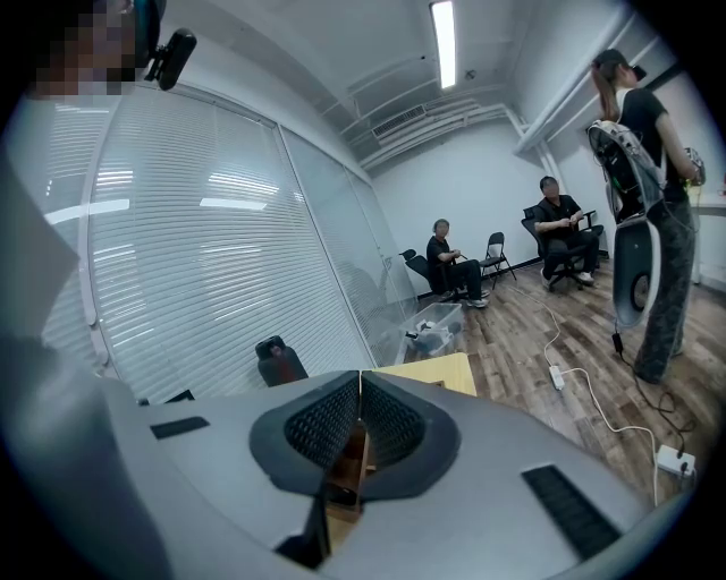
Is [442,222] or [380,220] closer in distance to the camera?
[442,222]

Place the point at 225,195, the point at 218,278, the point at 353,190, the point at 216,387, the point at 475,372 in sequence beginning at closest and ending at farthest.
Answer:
1. the point at 216,387
2. the point at 218,278
3. the point at 225,195
4. the point at 475,372
5. the point at 353,190

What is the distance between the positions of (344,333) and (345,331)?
2.2 cm

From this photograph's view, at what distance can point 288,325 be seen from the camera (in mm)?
704

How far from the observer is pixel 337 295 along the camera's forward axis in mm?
1070

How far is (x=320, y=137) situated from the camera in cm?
151.9

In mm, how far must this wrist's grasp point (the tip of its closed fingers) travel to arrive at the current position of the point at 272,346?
477

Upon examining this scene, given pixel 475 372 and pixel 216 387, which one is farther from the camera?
pixel 475 372

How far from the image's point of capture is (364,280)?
142.8 centimetres

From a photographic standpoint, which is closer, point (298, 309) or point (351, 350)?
point (298, 309)

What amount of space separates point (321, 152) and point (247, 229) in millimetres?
1421

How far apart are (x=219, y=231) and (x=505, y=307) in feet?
8.195

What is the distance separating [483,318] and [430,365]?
5.638 ft

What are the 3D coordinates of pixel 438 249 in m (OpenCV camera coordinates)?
(0.944, -0.468, 2.037)

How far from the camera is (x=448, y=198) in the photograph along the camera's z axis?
95.36 inches

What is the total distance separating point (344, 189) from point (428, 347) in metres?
1.812

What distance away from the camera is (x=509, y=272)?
2.387 metres

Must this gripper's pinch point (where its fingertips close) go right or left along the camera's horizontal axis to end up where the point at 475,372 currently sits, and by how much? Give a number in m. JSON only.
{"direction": "right", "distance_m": 0.871}

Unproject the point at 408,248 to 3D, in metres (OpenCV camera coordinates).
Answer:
(0.772, -0.652, 2.829)

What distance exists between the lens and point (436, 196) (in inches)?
97.95

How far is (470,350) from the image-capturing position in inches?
52.97

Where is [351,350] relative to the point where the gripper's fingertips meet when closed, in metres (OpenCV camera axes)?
(-0.070, 0.342, 0.910)

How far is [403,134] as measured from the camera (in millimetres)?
2153

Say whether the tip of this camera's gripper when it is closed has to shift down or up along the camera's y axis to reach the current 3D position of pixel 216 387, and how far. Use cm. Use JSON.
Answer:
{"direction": "down", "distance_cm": 25.9}

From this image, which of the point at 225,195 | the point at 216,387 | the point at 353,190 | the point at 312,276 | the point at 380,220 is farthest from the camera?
the point at 380,220

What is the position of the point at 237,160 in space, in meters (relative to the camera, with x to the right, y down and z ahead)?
(-0.652, -0.657, 0.645)

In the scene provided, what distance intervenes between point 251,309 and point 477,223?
3048 mm
